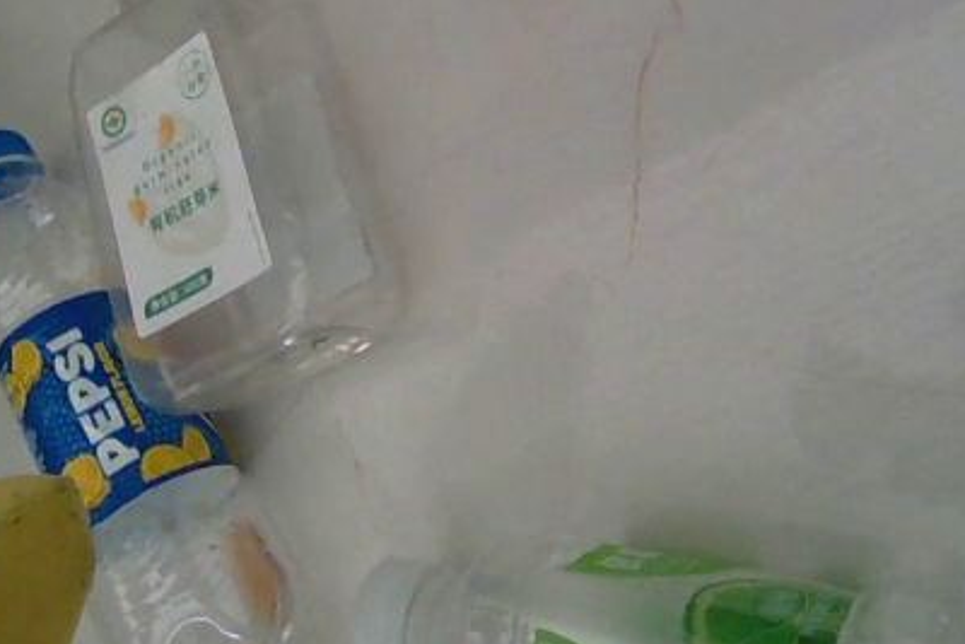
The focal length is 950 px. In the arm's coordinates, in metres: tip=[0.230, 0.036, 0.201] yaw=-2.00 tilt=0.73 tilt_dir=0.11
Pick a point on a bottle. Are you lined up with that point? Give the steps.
Bottle: at (191, 592)
Spot straight below the gripper: (838, 400)
Gap right in the picture ≈ -0.194 m
Gap up in the picture ≈ -0.064 m
Picture right, in the arm's axes = (cos(yaw), sin(yaw)) = (cos(-2.00), sin(-2.00)) = (-0.416, -0.909)
Picture up, in the arm's axes = (-sin(yaw), cos(yaw)) = (0.909, -0.416)
Move = gap right × picture right + gap up × picture up = -0.194 × (-0.416, -0.909) + (-0.064) × (0.909, -0.416) = (0.023, 0.203) m
Goal = tip + move = (0.230, 0.036) + (0.023, 0.203) = (0.253, 0.239) m
Length of the move = √(0.023² + 0.203²) = 0.204 m
Lined up (within 0.02 m)? 0.204 ≥ 0.02, so no
